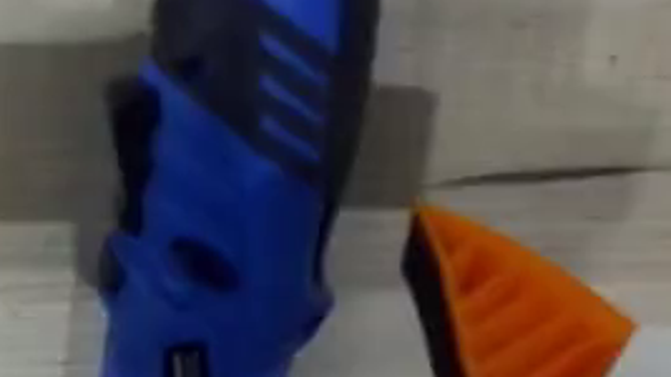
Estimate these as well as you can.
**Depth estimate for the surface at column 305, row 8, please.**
approx. 7.1 inches

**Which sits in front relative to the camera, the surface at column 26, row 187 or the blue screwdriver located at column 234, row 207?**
the blue screwdriver located at column 234, row 207

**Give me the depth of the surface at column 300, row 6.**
approx. 7.1 inches

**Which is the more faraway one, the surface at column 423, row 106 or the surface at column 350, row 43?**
the surface at column 423, row 106

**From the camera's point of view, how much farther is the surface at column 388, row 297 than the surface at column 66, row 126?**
approx. 1.6 inches

